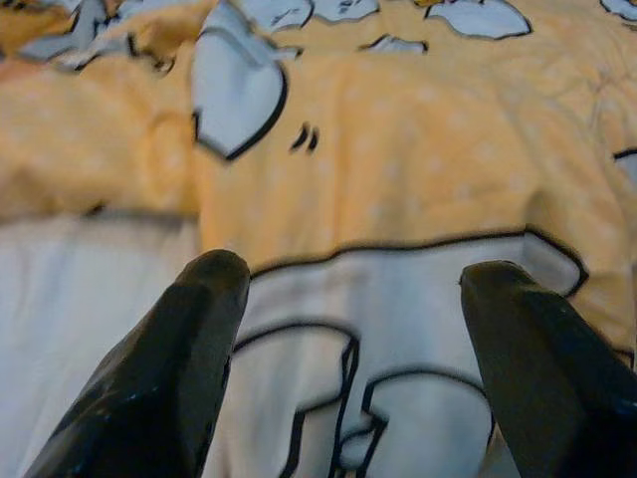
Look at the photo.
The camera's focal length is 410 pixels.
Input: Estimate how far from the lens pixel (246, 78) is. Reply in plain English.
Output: Roughly 10.9 in.
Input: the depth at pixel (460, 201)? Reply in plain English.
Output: Close to 9.3 in.
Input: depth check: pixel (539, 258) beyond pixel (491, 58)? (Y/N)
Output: N
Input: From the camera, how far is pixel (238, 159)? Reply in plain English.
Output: Maybe 9.3 in.
